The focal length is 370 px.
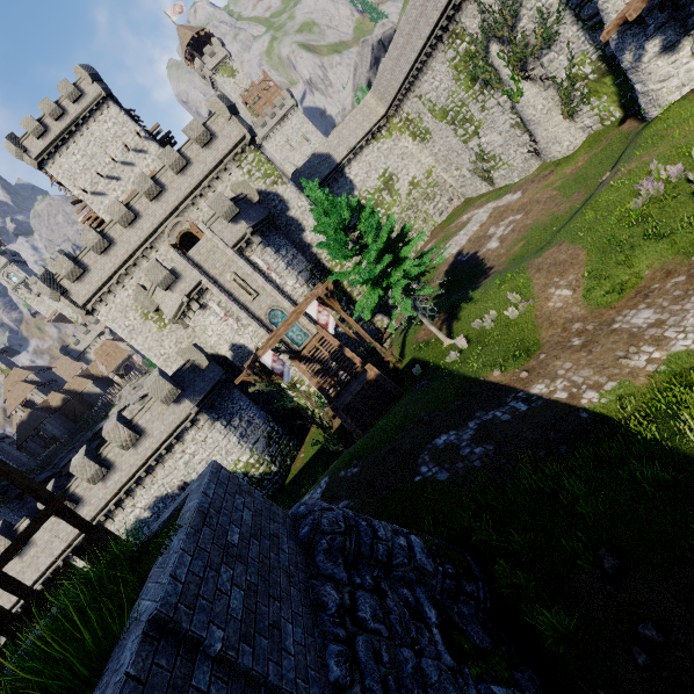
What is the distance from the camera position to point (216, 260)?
28832 millimetres

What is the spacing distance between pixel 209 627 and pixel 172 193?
33676 millimetres

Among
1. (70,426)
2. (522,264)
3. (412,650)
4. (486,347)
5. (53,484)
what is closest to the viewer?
(412,650)

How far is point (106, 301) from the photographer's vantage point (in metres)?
30.7

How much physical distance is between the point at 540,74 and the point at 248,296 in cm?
2631

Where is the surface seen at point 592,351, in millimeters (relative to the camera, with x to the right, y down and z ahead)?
(8227, 139, 12495)

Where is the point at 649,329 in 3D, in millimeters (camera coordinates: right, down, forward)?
(9363, -554, 11564)

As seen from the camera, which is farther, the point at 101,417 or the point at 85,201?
the point at 101,417

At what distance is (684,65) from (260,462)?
3252 centimetres

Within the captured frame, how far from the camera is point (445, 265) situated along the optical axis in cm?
3231

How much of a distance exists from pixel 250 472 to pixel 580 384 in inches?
884

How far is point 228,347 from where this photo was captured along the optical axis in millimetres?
30753

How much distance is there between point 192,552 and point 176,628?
909 millimetres

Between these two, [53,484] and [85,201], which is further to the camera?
[85,201]

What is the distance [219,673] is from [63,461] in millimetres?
65682

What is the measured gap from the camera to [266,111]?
232 feet

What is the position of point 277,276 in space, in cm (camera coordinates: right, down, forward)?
(-550, -559, 2962)

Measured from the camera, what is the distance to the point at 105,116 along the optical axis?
3870cm

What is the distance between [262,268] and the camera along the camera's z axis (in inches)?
1165

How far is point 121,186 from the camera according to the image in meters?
39.6

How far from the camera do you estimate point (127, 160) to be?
39455 millimetres

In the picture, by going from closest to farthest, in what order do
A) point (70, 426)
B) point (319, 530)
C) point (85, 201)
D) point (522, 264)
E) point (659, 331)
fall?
point (319, 530)
point (659, 331)
point (522, 264)
point (85, 201)
point (70, 426)

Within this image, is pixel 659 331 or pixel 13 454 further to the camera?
pixel 13 454
